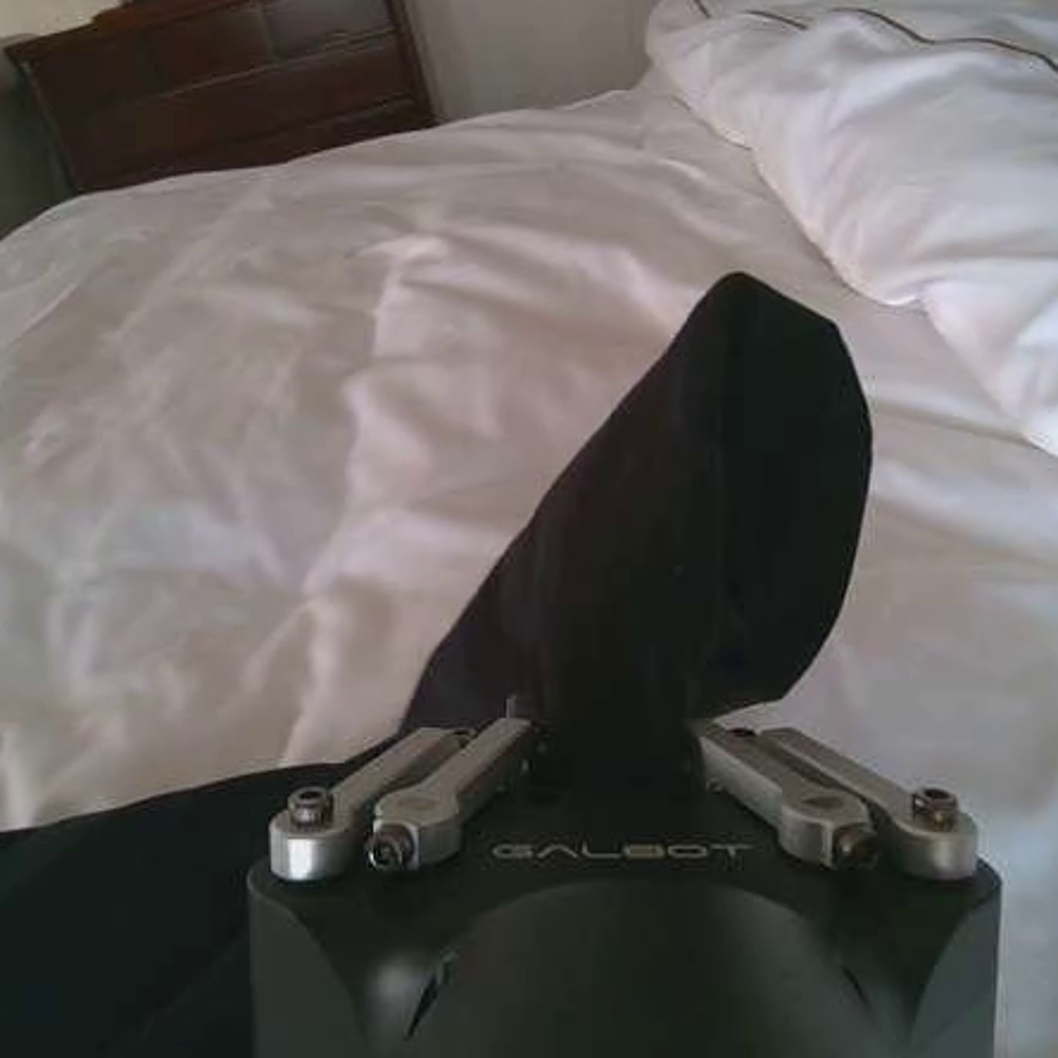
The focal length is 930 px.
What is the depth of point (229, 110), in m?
2.819
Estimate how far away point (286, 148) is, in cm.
287.3
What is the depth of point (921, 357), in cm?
51.6
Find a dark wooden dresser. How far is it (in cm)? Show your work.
Pixel: (286, 60)
Edge pixels: (45, 117), (410, 29)
Span in the image = √((410 − 45)² + (117 − 29)²) = 375 px
Real span ≈ 114.3 cm
Depth = focal length × real span ÷ span in the image = 930 × 114.3 ÷ 375 = 283.5 cm
